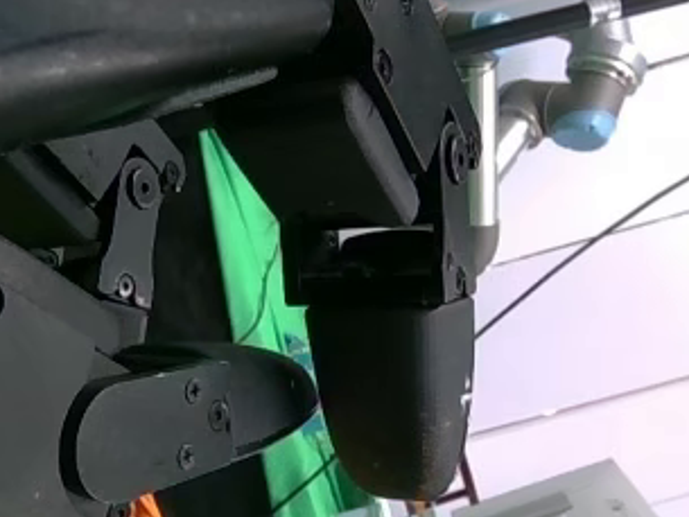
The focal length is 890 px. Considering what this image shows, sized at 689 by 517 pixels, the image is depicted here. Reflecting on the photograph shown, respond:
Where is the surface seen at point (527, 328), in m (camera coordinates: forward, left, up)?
(2.107, -0.436, -0.167)

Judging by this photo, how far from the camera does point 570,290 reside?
6.817ft

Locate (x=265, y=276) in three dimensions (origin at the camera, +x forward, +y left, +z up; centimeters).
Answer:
(107.9, 9.6, -2.2)

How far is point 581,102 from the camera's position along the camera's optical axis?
66.82 inches

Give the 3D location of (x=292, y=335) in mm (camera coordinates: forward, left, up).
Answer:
(1147, 67, -100)

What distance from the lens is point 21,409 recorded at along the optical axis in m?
0.096

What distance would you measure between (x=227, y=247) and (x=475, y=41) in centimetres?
34.7

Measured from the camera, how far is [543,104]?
1749 mm

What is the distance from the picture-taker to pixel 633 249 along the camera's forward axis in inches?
80.55

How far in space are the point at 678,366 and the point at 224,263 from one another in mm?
1515

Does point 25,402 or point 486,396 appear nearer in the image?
point 25,402

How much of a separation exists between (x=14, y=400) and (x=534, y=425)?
218.7 cm

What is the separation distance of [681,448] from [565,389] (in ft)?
1.127

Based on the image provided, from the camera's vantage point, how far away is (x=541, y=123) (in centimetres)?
175.7

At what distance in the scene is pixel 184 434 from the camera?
119 mm

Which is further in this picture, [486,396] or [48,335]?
[486,396]

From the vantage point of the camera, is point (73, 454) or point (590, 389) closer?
point (73, 454)

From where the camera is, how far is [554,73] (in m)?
1.781

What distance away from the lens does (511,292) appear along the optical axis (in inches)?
81.88

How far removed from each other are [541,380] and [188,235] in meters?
1.388

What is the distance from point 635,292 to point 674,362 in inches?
8.29
